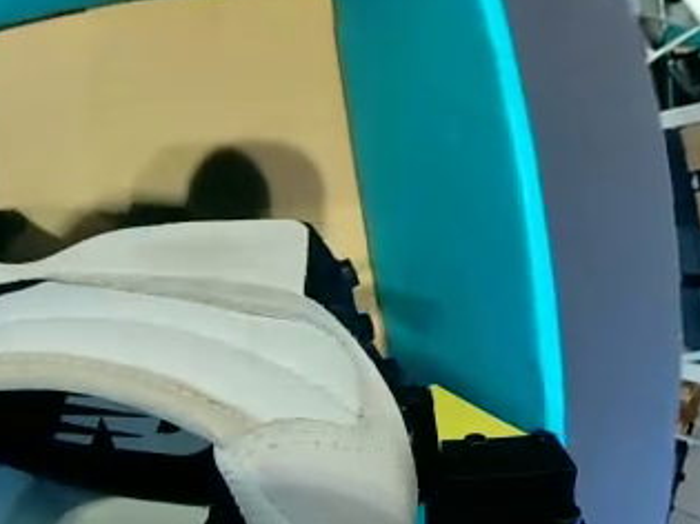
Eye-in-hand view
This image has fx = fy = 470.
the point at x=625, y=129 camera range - 33.8 cm
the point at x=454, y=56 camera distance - 15.4 cm
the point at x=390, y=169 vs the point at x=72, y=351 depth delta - 14.7 cm
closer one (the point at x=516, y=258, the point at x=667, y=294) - the point at x=516, y=258
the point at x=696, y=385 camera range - 119.6 cm
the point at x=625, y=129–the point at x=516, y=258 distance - 28.4 cm
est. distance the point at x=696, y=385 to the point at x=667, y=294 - 123.5 cm
